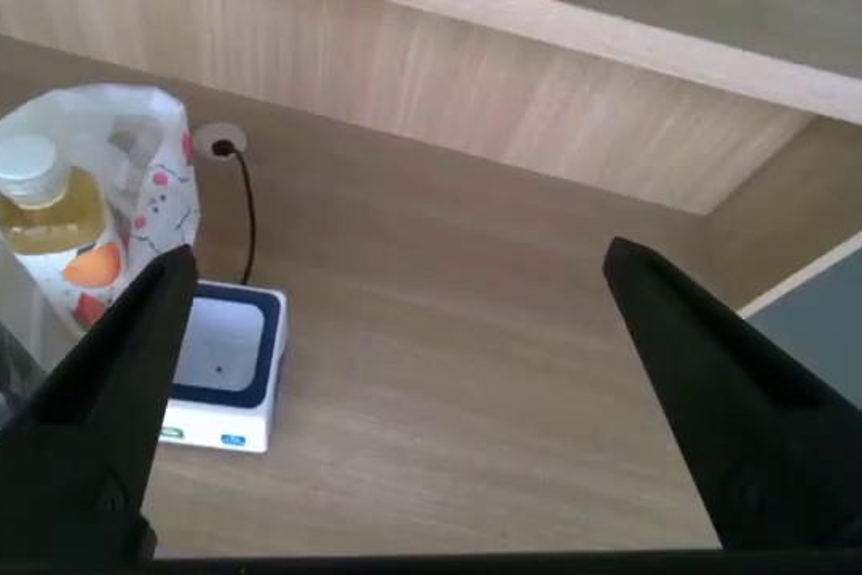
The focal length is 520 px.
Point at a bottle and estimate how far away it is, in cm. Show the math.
Location: (56, 221)
Endpoints: (17, 255), (100, 193)
Apparent size = sqrt((100 - 17)**2 + (255 - 193)**2) = 104 px
Real size ~ 6.3 cm
Depth = focal length * real size / apparent size = 520 * 6.3 / 104 = 31.5 cm
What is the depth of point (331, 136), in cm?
60.1
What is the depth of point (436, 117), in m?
0.58
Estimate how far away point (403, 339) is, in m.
0.47
